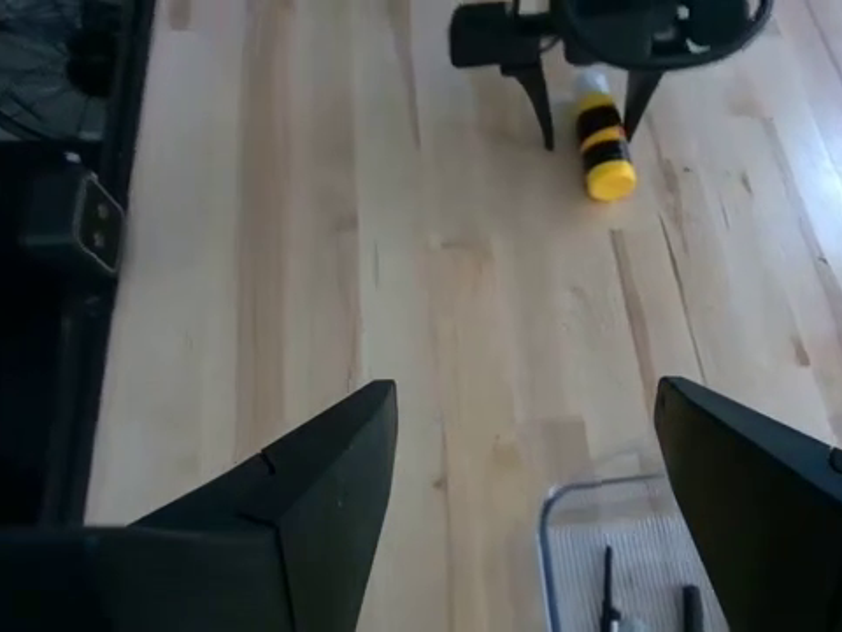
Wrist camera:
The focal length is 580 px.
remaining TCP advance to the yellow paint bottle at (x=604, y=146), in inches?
12.8in.

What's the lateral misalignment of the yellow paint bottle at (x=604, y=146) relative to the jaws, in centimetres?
7.0cm right.

